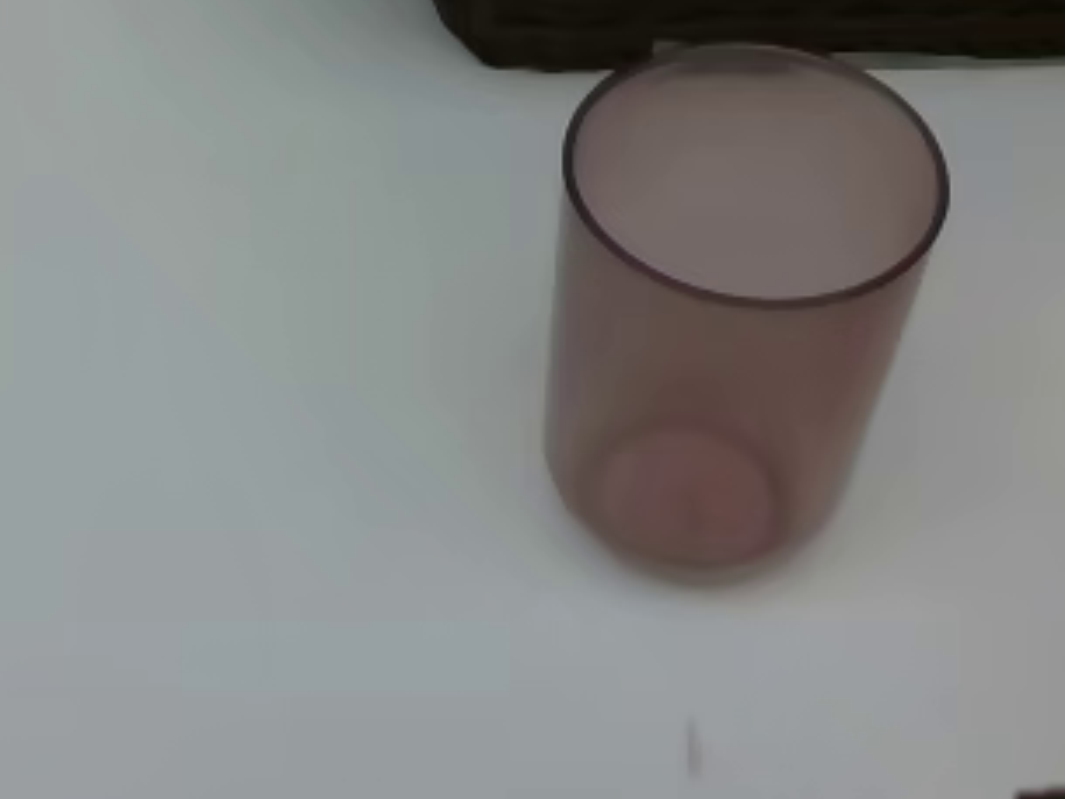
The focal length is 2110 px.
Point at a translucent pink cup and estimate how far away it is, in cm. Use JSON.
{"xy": [755, 186], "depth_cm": 40.6}
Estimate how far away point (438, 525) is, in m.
0.448
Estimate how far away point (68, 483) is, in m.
0.455
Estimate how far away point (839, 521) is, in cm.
44.8
